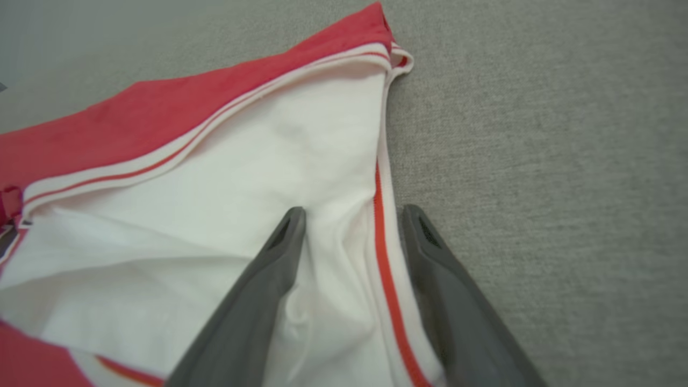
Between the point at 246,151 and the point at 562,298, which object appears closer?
the point at 562,298

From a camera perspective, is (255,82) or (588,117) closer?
(588,117)

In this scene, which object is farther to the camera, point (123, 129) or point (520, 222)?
point (123, 129)

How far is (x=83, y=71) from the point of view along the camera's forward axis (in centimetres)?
26.3

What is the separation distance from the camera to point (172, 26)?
263 mm

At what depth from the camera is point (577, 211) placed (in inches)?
3.22

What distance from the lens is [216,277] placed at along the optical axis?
9.5 centimetres

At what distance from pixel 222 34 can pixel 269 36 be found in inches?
2.14

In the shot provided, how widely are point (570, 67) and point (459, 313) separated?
11.7 cm

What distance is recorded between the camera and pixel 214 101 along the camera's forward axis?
130mm

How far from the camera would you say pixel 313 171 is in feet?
0.34

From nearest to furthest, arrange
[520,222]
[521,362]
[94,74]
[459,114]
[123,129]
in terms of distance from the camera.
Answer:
[521,362] < [520,222] < [459,114] < [123,129] < [94,74]

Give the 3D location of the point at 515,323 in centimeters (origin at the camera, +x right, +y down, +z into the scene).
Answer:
(4.8, 3.6, 7.2)

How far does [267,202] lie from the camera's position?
106 millimetres

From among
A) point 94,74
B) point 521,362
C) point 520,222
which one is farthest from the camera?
point 94,74

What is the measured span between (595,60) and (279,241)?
150 mm

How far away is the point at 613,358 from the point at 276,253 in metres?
0.09

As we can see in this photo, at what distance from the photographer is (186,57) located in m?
0.20

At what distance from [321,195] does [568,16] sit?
153mm

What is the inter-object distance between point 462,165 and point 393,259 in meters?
0.04

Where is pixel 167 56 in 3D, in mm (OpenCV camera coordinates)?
(-147, -114, 217)

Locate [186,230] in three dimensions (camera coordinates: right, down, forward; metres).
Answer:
(-0.063, 0.015, 0.106)

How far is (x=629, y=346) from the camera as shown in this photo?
0.208ft
